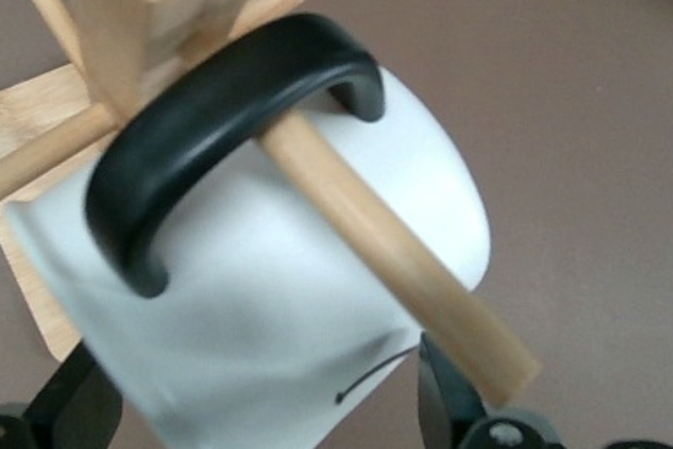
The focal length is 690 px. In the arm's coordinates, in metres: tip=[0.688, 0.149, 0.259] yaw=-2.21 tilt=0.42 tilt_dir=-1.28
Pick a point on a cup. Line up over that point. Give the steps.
Cup: pixel (269, 312)
Going straight down, the gripper lands at: (268, 383)
Offset right in the image ~ -0.006 m
Offset up in the image ~ 0.017 m
Image right, in the arm's axes = (cos(yaw), sin(yaw)) = (cos(-2.21), sin(-2.21)) = (-0.597, -0.803)
Image up, in the arm's axes = (-sin(yaw), cos(yaw)) = (0.803, -0.597)
Move = offset right * image right + offset up * image up = -0.006 * (-0.597, -0.803) + 0.017 * (0.803, -0.597) = (0.017, -0.005) m
New position = tip + move = (0.688, 0.149) + (0.017, -0.005) = (0.705, 0.144) m
Distance to move = sqrt(0.017**2 + (-0.005)**2) = 0.018 m
Lined up before moving (within 0.02 m)? 0.018 < 0.02, so yes
